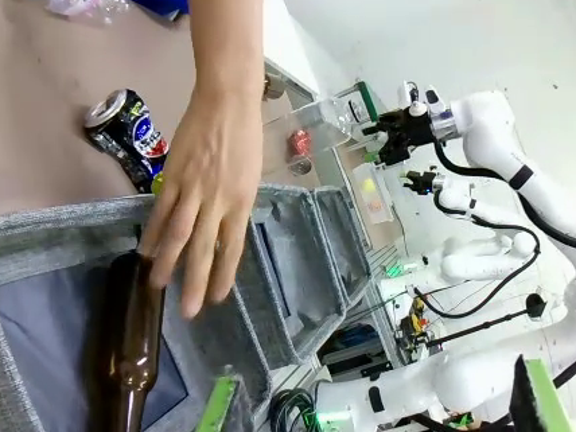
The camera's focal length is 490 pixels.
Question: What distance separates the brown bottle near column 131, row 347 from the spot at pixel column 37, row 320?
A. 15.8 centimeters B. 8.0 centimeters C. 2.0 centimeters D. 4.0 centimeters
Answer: B. 8.0 centimeters

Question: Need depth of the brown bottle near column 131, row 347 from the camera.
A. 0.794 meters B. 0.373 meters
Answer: B. 0.373 meters

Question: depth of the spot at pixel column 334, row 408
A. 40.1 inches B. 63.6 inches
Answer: A. 40.1 inches

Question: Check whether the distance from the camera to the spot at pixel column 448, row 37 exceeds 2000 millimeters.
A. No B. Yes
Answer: B. Yes

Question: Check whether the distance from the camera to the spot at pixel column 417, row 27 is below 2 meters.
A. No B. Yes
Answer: A. No

